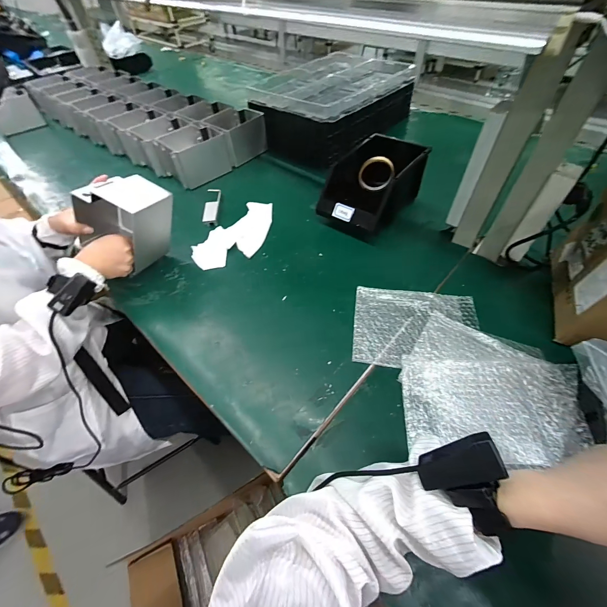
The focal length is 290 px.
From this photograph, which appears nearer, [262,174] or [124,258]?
[124,258]

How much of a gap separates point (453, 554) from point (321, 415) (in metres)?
0.224

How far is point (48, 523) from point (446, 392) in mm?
1434

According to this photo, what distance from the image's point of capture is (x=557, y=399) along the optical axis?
411mm

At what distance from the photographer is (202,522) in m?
0.829

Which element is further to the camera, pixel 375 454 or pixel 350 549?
pixel 375 454

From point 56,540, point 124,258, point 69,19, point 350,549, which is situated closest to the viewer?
point 350,549

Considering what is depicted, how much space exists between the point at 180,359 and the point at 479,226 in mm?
629

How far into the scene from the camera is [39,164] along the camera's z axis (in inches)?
37.23

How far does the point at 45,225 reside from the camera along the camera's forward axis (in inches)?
23.04

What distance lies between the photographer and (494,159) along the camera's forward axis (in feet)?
1.669

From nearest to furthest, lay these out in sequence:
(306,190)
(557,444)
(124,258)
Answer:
1. (557,444)
2. (124,258)
3. (306,190)

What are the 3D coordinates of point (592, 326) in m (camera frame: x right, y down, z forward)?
(0.630, 0.051, 0.634)

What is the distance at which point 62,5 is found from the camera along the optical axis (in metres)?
1.141

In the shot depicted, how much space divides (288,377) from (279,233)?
14.13 inches

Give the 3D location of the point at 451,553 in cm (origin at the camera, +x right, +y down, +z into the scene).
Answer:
(11.9, 20.2, 23.5)

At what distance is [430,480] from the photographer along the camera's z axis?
10.26 inches

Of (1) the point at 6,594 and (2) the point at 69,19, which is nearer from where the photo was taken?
(1) the point at 6,594

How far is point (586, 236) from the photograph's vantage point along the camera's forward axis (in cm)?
49.8

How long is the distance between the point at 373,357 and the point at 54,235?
26.48 inches

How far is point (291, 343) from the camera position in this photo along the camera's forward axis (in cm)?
52.4

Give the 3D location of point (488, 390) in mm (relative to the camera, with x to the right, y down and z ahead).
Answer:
(274, 128, 431)

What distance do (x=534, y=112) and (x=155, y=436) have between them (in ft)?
3.100
